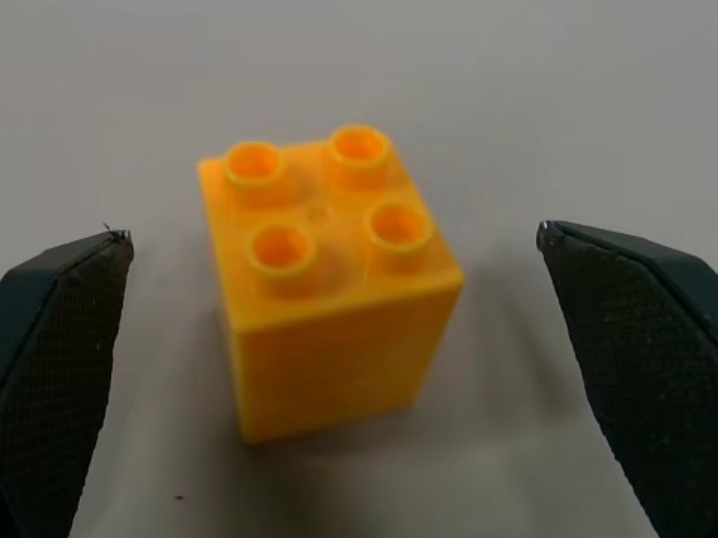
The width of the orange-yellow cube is 3 centimeters.
